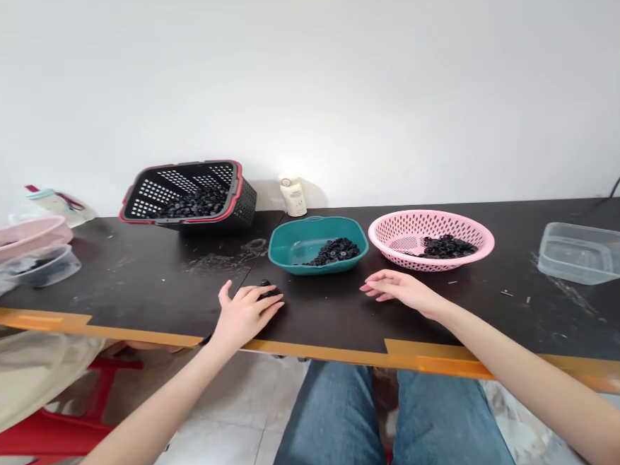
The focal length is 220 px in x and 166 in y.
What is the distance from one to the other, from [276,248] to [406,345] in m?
0.342

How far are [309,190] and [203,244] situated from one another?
16.42 inches

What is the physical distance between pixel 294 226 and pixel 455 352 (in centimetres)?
44.0

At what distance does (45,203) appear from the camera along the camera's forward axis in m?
0.952

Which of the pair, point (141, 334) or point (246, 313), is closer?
point (246, 313)

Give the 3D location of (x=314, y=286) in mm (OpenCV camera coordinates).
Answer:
(10, 155, 487)

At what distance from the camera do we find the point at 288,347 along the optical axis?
0.366 meters

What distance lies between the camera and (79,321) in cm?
49.3

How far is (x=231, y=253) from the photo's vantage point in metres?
0.632

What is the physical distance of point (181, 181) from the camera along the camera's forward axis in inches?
29.52

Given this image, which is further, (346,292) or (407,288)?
(346,292)

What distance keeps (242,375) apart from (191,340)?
786mm

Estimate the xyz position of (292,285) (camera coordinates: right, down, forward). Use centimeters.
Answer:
(-3.8, 15.5, 49.2)

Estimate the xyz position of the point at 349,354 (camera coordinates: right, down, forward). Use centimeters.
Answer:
(6.1, 25.3, 34.5)

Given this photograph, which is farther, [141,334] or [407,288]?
[141,334]

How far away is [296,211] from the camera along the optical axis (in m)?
0.762

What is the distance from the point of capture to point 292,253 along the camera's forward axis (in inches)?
22.48

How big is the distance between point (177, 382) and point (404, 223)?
595mm

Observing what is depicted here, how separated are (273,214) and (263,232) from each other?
0.139 meters

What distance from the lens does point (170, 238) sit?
777 mm

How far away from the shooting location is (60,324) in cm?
49.0
